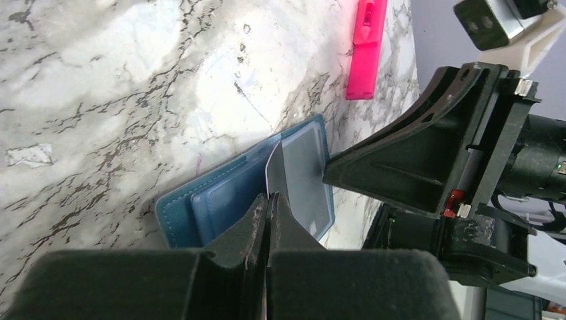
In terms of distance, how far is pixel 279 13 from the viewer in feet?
0.618

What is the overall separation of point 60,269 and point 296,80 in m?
0.195

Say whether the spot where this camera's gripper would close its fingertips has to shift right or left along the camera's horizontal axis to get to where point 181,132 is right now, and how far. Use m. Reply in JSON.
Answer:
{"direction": "left", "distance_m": 0.042}

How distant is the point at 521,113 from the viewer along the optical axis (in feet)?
0.538

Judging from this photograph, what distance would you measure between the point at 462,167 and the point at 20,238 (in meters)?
0.220

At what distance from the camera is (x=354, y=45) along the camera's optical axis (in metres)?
0.282

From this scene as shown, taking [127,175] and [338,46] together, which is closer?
[127,175]

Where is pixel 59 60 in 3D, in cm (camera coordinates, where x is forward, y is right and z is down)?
(9.7, -7.7, -3.5)

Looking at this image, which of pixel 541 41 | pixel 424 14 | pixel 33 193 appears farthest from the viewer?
pixel 424 14

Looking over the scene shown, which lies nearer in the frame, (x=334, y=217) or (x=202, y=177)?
(x=202, y=177)

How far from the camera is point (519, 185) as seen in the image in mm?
190

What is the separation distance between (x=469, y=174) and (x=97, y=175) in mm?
206

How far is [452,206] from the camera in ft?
0.633

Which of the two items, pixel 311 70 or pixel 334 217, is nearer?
pixel 311 70

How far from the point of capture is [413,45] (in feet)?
1.526

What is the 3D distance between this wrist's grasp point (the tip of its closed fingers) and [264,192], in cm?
2.4

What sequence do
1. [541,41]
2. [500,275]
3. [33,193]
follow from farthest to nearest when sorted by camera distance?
[500,275] → [541,41] → [33,193]

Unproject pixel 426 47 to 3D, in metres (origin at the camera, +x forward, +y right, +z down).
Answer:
(0.505, 0.248, -0.205)

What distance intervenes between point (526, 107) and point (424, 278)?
18.4 centimetres

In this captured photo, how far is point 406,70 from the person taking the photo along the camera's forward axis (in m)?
0.443

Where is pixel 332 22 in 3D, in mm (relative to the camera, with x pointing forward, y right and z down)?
(246, 40, -121)

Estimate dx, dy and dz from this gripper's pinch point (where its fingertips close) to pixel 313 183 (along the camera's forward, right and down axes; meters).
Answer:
(0.072, 0.028, -0.004)

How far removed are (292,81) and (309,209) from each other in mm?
95

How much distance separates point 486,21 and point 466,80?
5.6 cm

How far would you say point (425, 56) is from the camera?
51.6cm

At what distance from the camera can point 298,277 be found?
3.2cm

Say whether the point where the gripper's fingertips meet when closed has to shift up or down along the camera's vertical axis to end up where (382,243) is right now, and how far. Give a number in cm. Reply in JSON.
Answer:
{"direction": "down", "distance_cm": 8.6}
